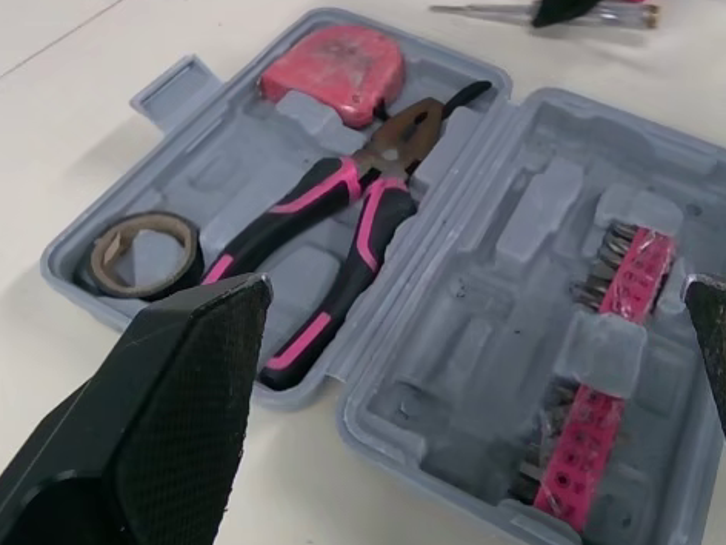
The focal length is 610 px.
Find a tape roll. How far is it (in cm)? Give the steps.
Location: (116, 240)
Opposite edges: (88, 256), (202, 256)
Size in the image = 202 - 88 = 114 px
True size ≈ 4.3 cm
Depth = focal length · true size / size in the image = 610 · 4.3 / 114 = 23.0 cm
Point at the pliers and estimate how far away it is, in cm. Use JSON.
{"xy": [376, 174], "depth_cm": 27.0}
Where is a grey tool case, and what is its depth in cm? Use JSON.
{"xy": [446, 354], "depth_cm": 22.8}
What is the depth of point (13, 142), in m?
0.28
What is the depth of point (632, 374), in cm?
21.7
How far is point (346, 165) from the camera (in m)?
0.26
